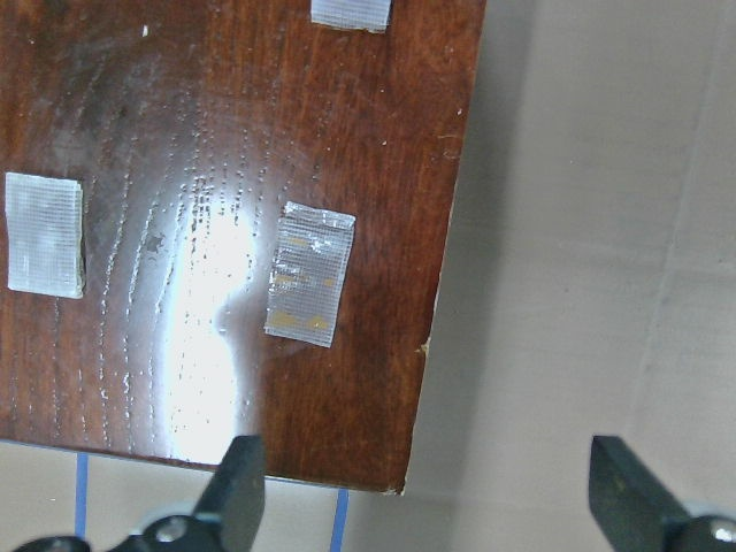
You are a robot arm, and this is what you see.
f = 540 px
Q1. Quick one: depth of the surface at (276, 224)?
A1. 230 millimeters

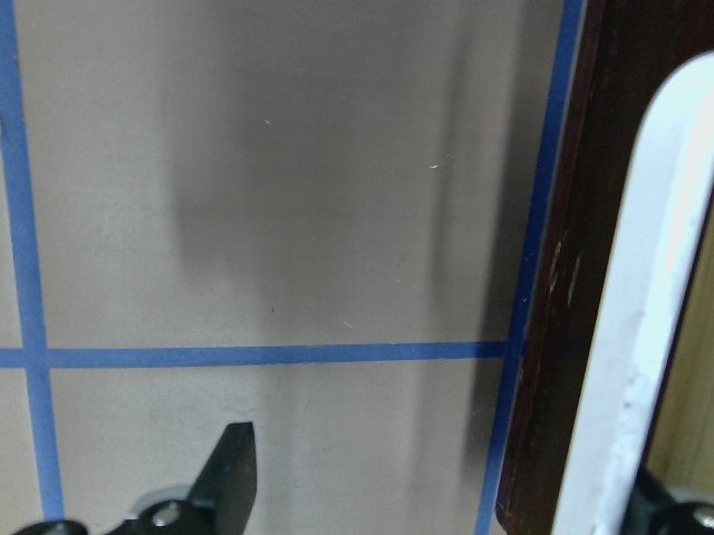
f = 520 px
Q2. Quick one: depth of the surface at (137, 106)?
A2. 220 millimeters

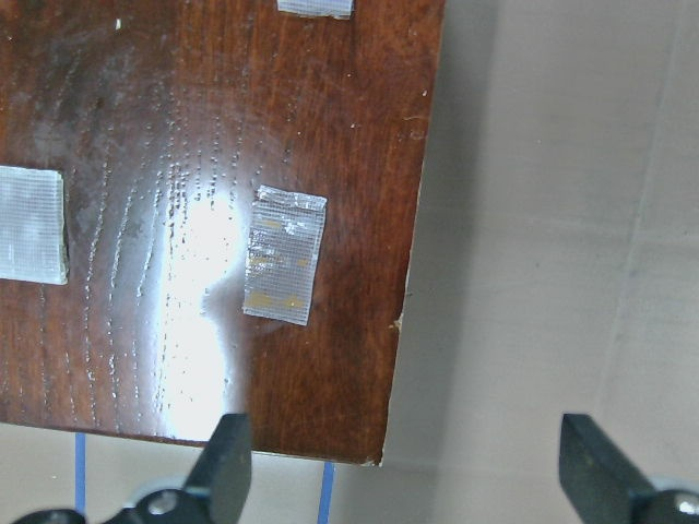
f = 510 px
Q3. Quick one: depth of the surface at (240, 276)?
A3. 232 millimeters

